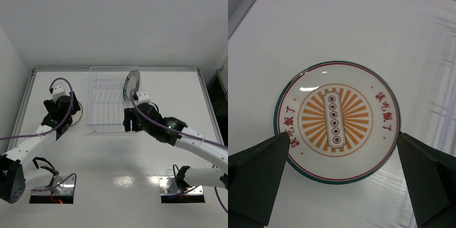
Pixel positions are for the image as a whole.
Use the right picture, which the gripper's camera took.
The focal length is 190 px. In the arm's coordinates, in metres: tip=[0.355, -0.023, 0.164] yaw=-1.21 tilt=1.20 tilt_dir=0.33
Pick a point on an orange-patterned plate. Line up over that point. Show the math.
Orange-patterned plate: at (337, 121)
Where the gripper would land: (338, 157)
Gap right in the picture ≈ -0.002 m
Gap up in the picture ≈ 0.059 m
Picture right, in the arm's axes = (cos(yaw), sin(yaw)) = (cos(-1.21), sin(-1.21)) = (0.353, -0.936)
Picture up, in the arm's axes = (-sin(yaw), cos(yaw)) = (0.936, 0.353)
Move = gap right × picture right + gap up × picture up = -0.002 × (0.353, -0.936) + 0.059 × (0.936, 0.353) = (0.055, 0.023) m
Target = tip + move = (0.355, -0.023) + (0.055, 0.023) = (0.410, 0.000) m
Distance to move = √(0.055² + 0.023²) = 0.060 m
Lined up before moving (within 0.02 m)? 0.060 ≥ 0.02, so no
